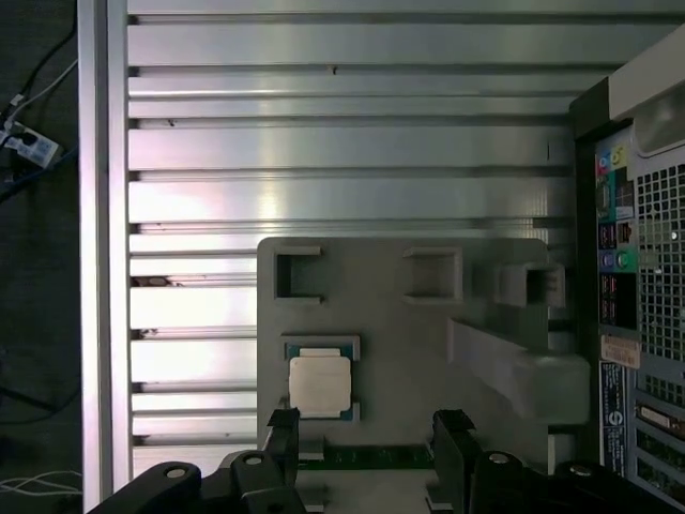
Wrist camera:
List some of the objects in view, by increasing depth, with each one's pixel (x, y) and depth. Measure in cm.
- gray plastic tray: [400, 298], 31.2 cm
- white power strip: [44, 151], 108.8 cm

